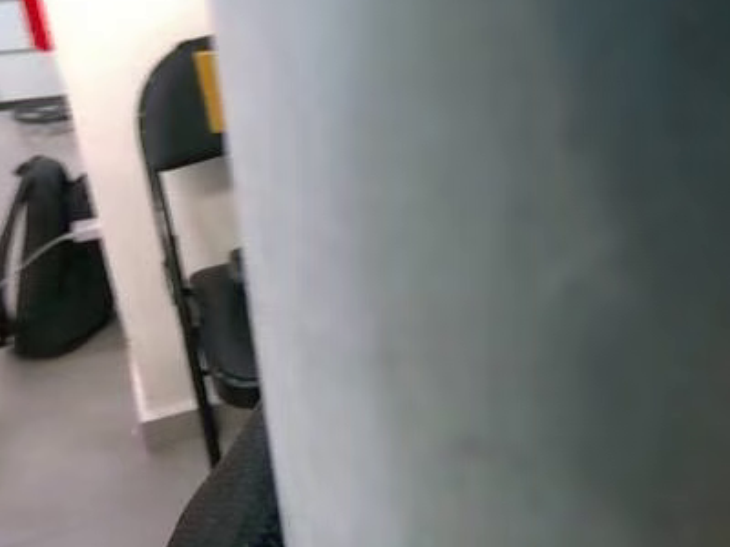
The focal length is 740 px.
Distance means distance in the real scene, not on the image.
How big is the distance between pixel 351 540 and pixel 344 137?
0.035 meters

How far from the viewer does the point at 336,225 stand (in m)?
0.062

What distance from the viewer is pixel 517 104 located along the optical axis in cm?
5.4

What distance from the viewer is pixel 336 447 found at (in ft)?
0.216

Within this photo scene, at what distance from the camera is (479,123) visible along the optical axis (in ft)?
0.182

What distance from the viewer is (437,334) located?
0.197 feet

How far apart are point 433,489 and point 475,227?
0.072 feet

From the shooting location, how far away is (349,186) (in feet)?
0.208

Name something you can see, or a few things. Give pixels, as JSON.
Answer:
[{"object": "black folding chair", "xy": [225, 329]}, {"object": "backpack", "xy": [48, 283]}]

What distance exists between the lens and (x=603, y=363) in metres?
0.057

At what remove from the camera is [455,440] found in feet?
0.199

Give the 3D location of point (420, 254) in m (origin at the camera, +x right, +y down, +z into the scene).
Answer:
(0.005, -0.002, 0.060)

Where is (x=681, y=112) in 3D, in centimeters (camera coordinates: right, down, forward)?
(2.2, -1.1, 4.9)

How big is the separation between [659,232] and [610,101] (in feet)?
0.034
